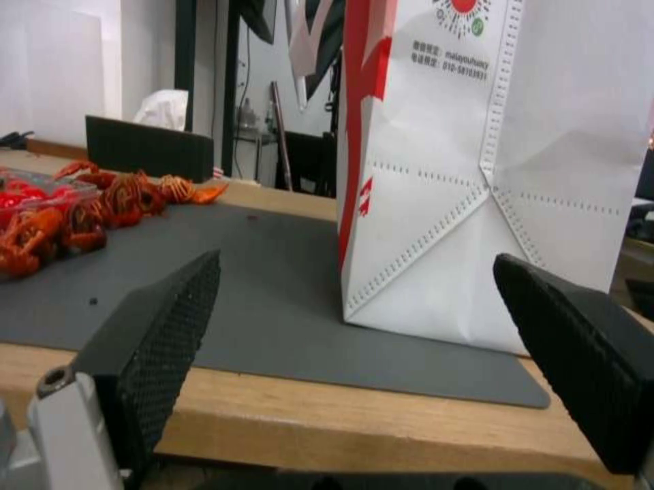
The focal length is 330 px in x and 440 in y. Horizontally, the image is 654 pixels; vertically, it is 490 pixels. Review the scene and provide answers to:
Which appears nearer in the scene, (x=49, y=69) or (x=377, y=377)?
(x=377, y=377)

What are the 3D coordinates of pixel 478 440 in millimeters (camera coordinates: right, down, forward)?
(78, 76, 169)

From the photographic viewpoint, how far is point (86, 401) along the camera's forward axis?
0.214 feet

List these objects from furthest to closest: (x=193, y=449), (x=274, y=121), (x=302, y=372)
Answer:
(x=274, y=121) > (x=302, y=372) > (x=193, y=449)

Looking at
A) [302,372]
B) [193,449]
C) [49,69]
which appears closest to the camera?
[193,449]

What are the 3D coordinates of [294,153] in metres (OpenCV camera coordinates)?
(-0.289, -0.591, 2.825)

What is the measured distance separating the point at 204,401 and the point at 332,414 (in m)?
0.07

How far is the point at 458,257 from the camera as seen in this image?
0.25m

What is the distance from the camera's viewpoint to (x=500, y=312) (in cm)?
25.0

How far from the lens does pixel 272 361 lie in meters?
0.20

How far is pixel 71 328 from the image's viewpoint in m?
0.20

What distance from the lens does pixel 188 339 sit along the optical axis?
0.10m

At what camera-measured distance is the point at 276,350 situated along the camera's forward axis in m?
0.22

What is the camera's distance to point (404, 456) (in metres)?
0.16

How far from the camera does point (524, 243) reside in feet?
0.82

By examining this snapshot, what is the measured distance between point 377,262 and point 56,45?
2.797 ft

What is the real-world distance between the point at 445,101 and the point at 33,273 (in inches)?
13.04

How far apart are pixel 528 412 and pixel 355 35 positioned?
0.25m

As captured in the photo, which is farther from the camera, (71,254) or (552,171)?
(71,254)

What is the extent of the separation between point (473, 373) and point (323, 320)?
110mm

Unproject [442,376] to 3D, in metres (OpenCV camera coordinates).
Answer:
(0.074, 0.064, 0.213)

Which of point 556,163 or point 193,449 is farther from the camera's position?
point 556,163

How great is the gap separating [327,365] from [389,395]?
41 mm
